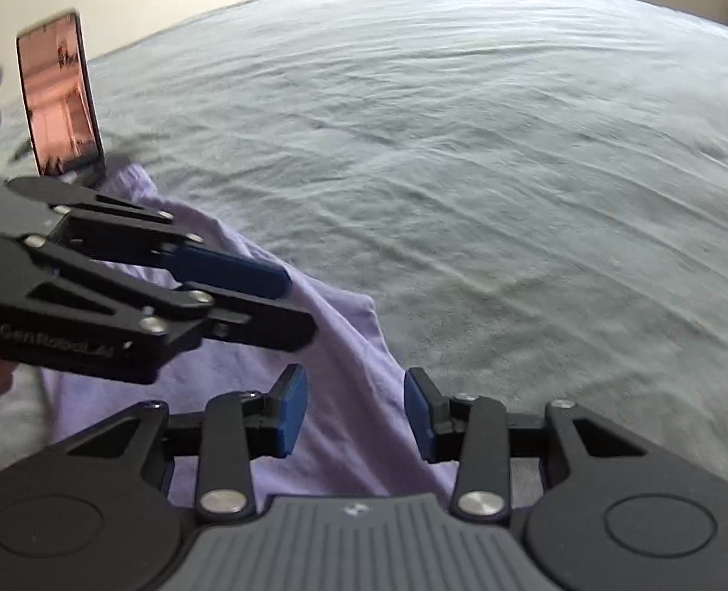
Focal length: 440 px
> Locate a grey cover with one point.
(468, 143)
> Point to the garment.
(343, 327)
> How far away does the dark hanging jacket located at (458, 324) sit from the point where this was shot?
dark hanging jacket not found
